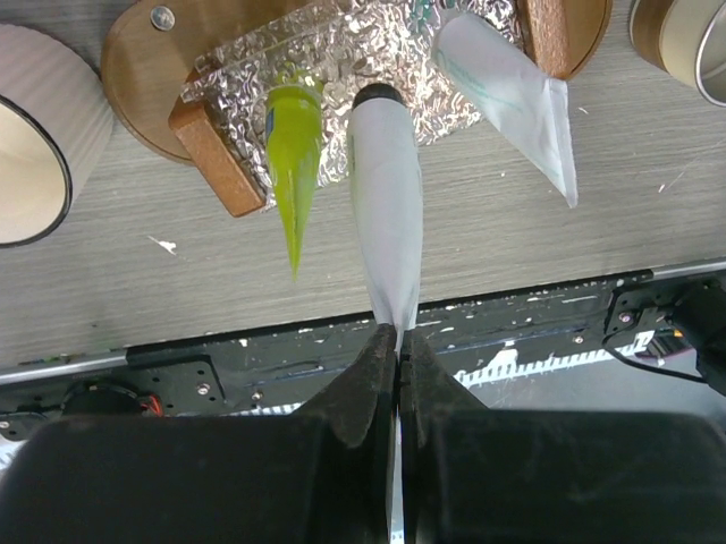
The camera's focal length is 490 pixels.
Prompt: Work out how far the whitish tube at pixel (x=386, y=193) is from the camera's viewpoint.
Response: Approx. 6.5 in.

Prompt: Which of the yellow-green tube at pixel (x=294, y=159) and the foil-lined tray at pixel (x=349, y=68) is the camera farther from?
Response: The foil-lined tray.

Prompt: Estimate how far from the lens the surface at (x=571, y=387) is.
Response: Approx. 23.3 in.

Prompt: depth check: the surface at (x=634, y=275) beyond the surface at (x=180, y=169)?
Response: Yes.

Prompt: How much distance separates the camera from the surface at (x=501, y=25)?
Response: Approx. 9.0 in.

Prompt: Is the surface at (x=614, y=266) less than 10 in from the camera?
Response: No.

